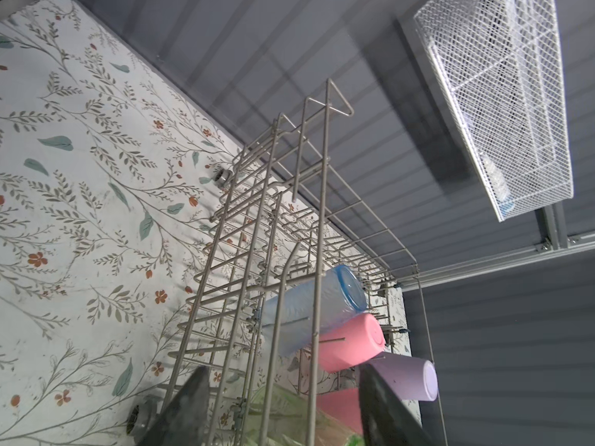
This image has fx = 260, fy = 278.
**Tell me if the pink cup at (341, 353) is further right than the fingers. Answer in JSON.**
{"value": true}

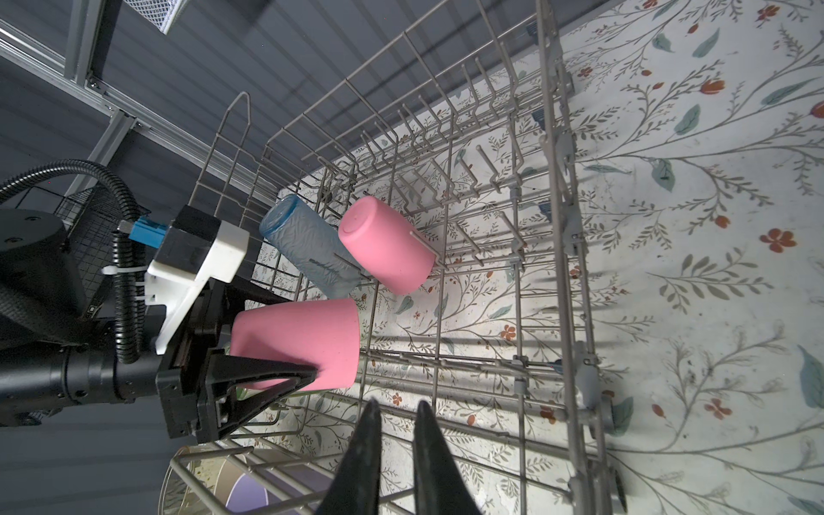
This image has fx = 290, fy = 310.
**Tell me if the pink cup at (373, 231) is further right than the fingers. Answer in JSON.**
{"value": false}

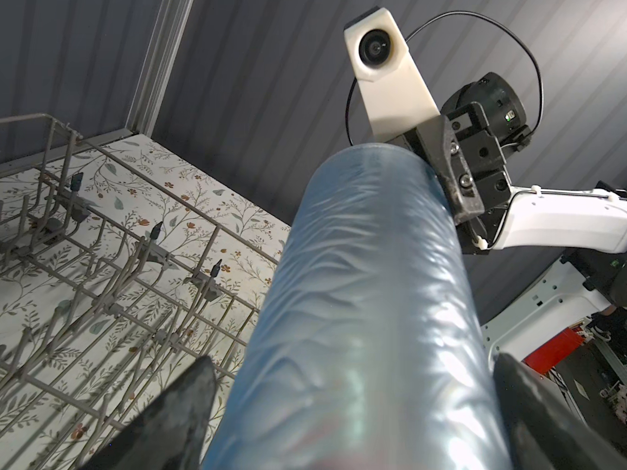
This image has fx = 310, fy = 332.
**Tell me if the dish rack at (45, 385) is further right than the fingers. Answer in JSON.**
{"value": false}

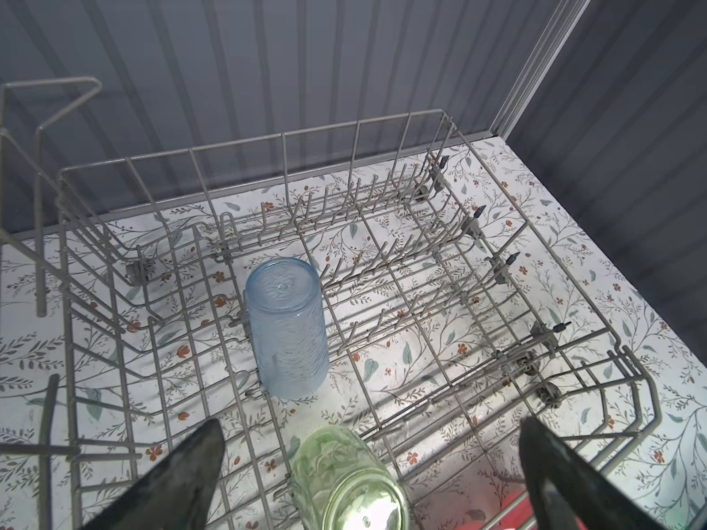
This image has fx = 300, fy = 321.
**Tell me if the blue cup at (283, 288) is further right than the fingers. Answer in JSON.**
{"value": false}

